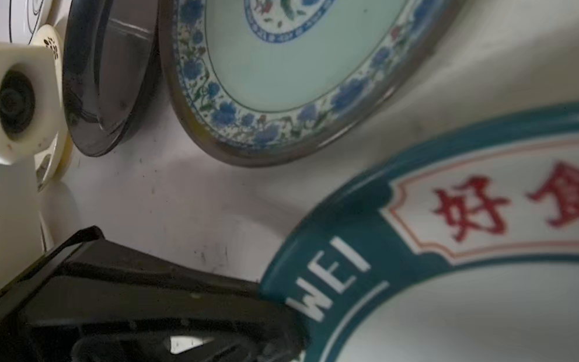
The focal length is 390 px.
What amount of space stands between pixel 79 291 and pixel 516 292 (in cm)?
11.6

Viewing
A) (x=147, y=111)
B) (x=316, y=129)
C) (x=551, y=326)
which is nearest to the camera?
(x=551, y=326)

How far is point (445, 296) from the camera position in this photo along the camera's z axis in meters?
0.109

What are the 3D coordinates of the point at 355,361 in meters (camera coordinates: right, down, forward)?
(0.018, 0.050, 0.123)

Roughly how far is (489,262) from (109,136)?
0.204m

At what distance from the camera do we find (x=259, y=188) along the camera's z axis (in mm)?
165

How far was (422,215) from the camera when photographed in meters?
0.105

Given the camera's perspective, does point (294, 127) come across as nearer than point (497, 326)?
No

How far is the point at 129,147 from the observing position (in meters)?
0.241

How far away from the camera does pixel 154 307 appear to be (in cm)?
10.9

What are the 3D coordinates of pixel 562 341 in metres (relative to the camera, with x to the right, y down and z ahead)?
(0.057, 0.033, 0.099)

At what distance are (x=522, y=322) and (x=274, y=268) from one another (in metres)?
0.061

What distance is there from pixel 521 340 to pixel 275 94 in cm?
10.4

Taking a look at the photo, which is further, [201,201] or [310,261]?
[201,201]

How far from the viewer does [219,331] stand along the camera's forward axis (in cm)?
11.3

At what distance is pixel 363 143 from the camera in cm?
13.6

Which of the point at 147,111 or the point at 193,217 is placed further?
the point at 147,111

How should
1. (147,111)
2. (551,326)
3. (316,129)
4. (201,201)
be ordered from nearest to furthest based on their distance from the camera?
(551,326) → (316,129) → (201,201) → (147,111)

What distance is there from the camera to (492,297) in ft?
0.342

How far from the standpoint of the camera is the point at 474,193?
9.8cm

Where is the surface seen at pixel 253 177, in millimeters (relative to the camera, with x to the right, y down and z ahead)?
(-17, -2, 167)

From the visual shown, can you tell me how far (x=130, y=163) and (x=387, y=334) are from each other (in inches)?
7.28

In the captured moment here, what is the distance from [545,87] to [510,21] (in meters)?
0.018
